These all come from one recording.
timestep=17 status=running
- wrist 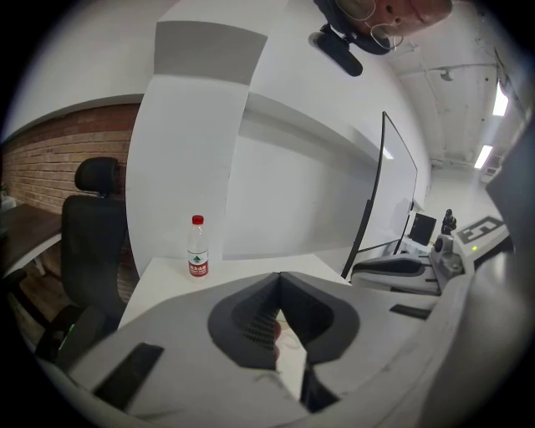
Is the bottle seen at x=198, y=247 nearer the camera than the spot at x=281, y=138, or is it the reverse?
the bottle seen at x=198, y=247
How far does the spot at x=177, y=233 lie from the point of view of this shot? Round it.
40 cm
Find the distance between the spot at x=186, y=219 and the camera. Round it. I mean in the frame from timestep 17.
40 cm
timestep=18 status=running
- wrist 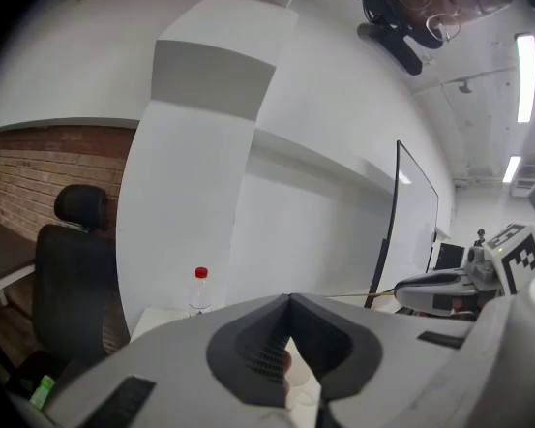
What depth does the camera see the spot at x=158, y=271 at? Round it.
39 cm
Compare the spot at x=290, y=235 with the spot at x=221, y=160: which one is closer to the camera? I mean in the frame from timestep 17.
the spot at x=221, y=160
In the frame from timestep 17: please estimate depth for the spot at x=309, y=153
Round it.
69 cm
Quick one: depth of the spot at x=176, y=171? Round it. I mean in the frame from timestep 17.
34 cm
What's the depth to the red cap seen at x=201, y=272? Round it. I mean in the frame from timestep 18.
33 cm
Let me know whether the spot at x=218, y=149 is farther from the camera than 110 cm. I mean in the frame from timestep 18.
nope
